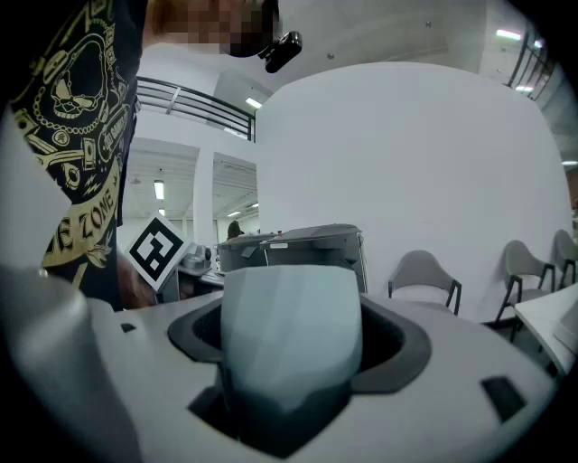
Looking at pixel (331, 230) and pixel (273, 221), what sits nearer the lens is pixel (331, 230).
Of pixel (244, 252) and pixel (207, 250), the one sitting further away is pixel (244, 252).
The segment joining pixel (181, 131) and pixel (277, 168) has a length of 139.9 centimeters.
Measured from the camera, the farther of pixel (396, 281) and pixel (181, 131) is pixel (181, 131).
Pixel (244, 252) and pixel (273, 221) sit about 87.8 centimeters from each other.
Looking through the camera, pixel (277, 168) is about 180.2 centimeters away.
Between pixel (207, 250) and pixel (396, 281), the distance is 116.8 centimeters.
